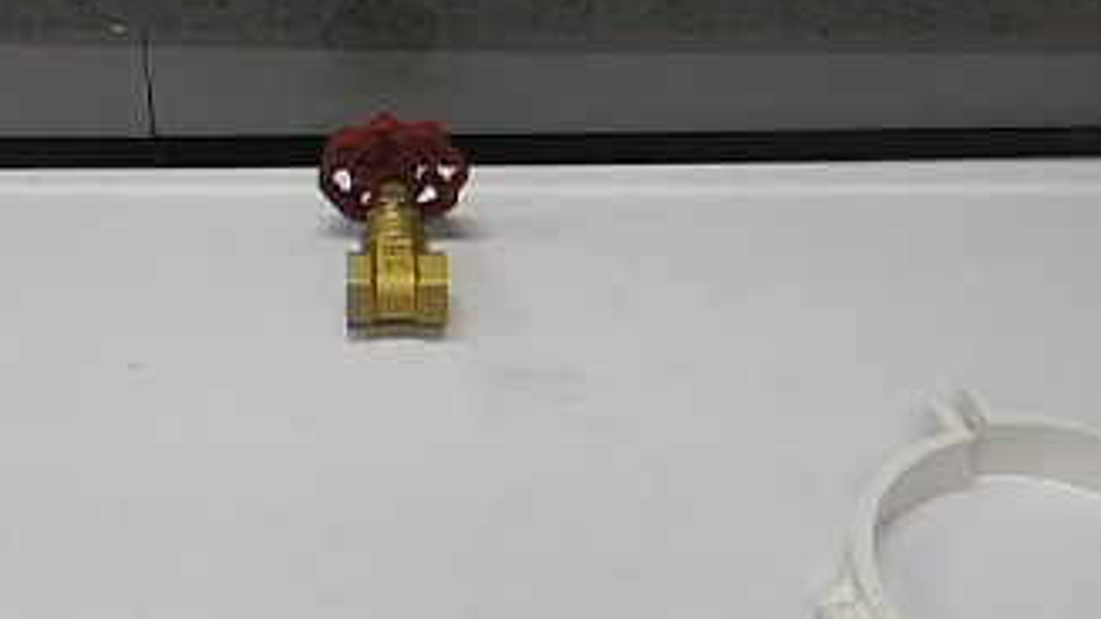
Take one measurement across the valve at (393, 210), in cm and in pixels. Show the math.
Physical size ≈ 7.2 cm
Edges: (393, 116), (393, 321)
Apparent size = 321 - 116 = 205 px
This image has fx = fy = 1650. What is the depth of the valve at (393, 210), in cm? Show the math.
Distance from the camera = focal length * physical size / apparent size = 1650 * 7.2 / 205 = 58.0 cm
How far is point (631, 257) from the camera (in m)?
0.587
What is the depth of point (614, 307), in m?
0.565
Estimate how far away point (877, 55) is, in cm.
62.2
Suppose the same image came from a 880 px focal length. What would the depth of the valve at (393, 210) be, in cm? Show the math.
Distance from the camera = focal length * physical size / apparent size = 880 * 7.2 / 205 = 30.9 cm
